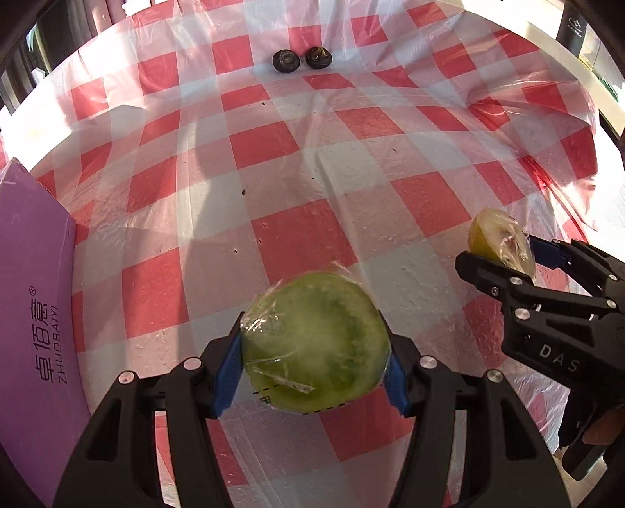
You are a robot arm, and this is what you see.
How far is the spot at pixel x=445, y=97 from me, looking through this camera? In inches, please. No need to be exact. 10 in.
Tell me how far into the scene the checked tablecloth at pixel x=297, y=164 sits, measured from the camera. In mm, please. 187 mm.
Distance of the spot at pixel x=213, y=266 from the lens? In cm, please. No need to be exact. 15 cm.
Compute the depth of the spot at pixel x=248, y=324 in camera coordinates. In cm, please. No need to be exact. 10 cm.
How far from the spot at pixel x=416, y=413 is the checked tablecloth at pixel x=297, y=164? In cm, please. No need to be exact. 18 cm.
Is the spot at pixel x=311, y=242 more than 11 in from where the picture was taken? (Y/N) N.
